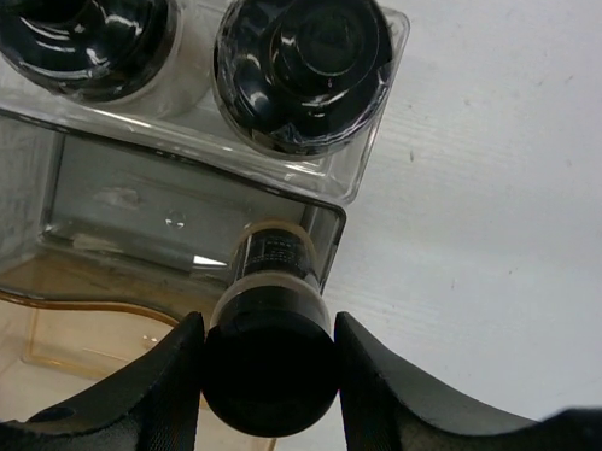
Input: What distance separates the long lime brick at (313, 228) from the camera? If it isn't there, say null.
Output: null
Input: Range to the black-capped jar at (269, 378)? If it isn't there, say null.
Output: 5.1 inches
